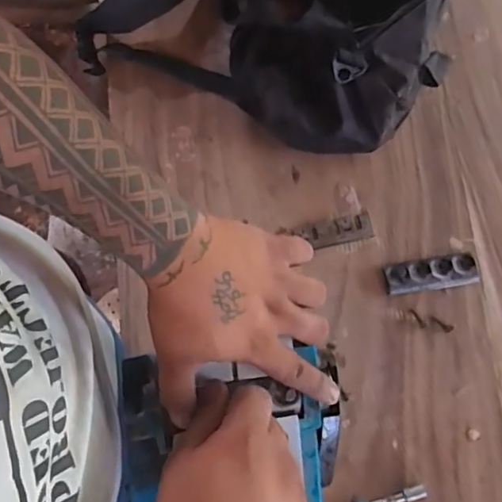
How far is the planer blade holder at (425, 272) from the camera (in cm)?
60.0
